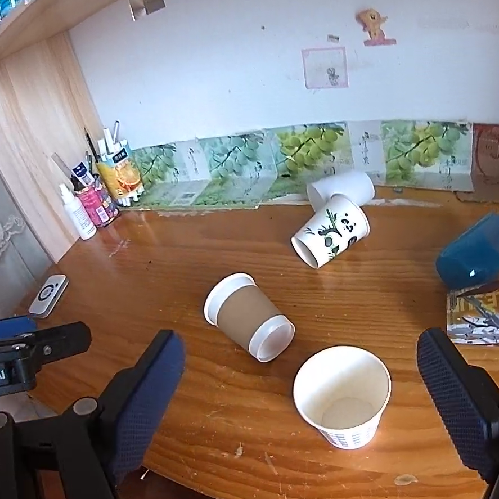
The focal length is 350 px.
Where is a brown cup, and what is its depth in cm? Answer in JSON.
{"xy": [235, 307], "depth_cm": 35.2}
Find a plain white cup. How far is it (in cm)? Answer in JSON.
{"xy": [342, 388], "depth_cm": 28.9}
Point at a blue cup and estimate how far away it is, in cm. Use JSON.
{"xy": [476, 259], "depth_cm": 35.0}
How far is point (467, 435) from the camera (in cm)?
7.3
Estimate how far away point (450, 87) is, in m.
0.476
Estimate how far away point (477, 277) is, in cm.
34.3
